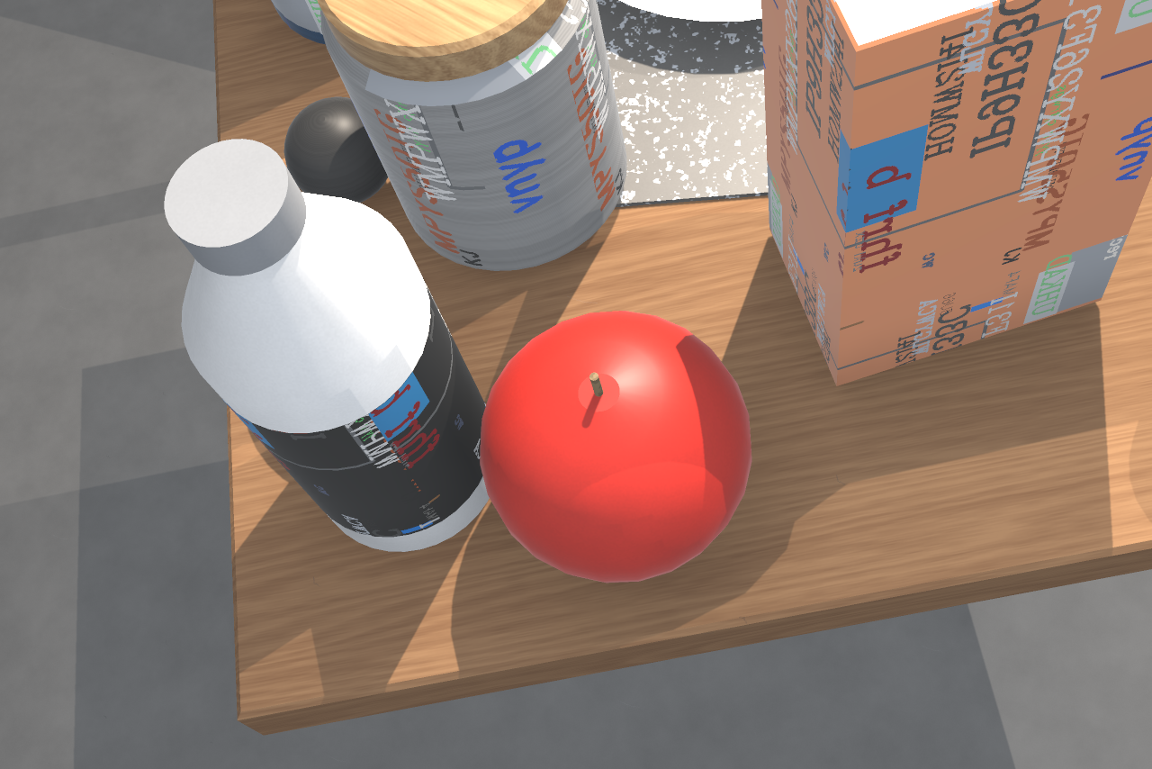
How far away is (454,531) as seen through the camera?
443 mm

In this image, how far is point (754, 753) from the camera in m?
1.09

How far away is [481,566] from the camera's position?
1.441 feet

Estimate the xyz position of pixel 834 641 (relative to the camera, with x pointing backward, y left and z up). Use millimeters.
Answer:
(-1119, -215, -214)

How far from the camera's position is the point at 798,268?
44.4 centimetres

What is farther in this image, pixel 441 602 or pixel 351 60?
pixel 441 602

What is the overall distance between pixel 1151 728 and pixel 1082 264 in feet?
2.51

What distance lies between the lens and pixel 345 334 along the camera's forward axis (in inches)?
13.28

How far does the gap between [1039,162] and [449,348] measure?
0.17 metres

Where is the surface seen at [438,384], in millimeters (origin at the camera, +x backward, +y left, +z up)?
(-380, 39, 0)

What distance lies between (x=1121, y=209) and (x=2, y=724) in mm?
1104

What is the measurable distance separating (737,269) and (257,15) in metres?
0.24

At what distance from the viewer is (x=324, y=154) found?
0.48 metres

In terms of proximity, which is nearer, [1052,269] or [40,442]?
[1052,269]

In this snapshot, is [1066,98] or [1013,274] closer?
[1066,98]

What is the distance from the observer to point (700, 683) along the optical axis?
3.677 feet

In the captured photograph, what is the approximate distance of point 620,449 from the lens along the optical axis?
0.37 m

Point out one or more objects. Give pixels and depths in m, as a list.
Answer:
- bottle (328, 348): 0.336 m
